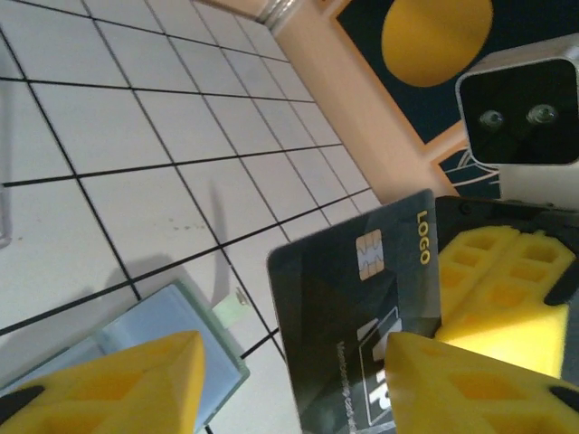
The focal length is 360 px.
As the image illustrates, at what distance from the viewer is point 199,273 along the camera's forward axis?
12.92 inches

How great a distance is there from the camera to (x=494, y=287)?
11.5cm

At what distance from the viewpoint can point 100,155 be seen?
0.320 meters

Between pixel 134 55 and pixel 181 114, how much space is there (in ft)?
0.288

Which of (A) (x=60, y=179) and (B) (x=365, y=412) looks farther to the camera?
(A) (x=60, y=179)

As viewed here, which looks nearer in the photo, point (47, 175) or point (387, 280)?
point (387, 280)

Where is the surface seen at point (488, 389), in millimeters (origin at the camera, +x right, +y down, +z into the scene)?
(41, 34, 72)

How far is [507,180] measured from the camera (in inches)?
6.62

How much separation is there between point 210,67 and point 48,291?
0.385 m

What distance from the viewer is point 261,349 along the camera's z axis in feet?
1.089

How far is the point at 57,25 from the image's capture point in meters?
0.362

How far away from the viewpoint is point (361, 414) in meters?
0.091

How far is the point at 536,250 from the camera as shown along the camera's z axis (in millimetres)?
126

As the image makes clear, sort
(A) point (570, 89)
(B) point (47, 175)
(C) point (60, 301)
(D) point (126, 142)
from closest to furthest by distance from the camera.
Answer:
1. (A) point (570, 89)
2. (C) point (60, 301)
3. (B) point (47, 175)
4. (D) point (126, 142)

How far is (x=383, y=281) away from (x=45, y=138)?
12.34 inches

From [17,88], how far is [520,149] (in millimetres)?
367

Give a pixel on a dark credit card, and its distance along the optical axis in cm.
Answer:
(362, 299), 8.6 cm

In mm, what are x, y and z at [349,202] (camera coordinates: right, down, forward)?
(102, -26, 589)
